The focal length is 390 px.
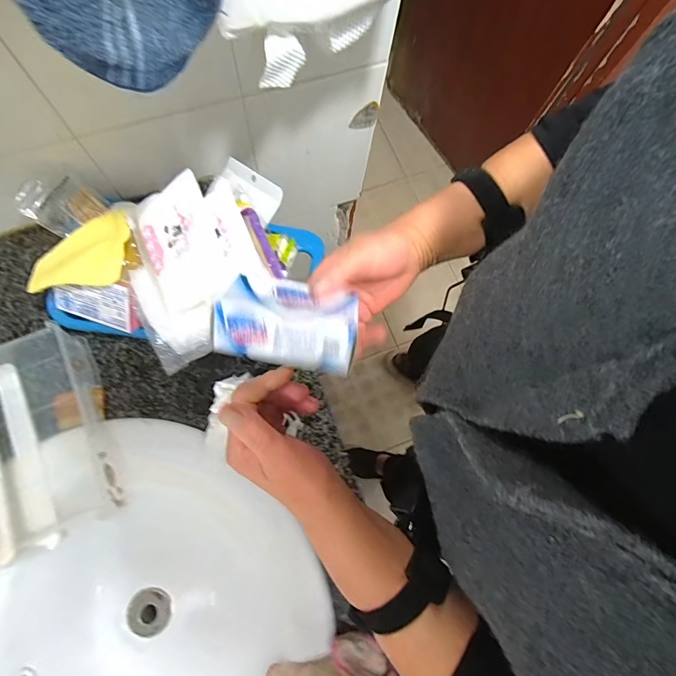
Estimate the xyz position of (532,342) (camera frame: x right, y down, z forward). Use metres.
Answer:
(0.104, 0.002, 0.210)

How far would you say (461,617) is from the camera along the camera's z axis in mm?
285

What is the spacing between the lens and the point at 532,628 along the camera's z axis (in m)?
0.191

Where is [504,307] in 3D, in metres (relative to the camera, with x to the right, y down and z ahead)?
(0.100, -0.019, 0.236)

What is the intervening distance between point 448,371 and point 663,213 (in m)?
0.165

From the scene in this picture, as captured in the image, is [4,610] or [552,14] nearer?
[4,610]

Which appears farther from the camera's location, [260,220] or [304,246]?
[304,246]

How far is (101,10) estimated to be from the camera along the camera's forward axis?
0.201m

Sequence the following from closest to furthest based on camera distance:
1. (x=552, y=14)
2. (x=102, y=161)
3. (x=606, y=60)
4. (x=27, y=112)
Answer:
(x=27, y=112) → (x=102, y=161) → (x=606, y=60) → (x=552, y=14)

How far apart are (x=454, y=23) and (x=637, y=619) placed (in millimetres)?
1485

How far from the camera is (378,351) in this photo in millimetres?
1318

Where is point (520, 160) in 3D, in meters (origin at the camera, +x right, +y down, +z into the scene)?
(0.152, -0.147, 0.325)

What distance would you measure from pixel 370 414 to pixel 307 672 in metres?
0.864

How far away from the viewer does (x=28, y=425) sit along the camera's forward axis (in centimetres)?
47.1

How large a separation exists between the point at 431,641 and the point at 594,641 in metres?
0.152

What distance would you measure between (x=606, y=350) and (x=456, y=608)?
0.230m

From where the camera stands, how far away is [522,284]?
0.738 feet

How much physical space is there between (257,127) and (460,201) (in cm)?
35.5

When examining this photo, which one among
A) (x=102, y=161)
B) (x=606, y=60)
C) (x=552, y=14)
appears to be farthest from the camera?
(x=552, y=14)

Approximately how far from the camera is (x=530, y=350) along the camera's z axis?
0.211 m

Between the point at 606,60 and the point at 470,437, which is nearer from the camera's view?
the point at 470,437

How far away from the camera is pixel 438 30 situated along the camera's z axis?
1.203 meters

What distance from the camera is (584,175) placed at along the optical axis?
19.8 centimetres
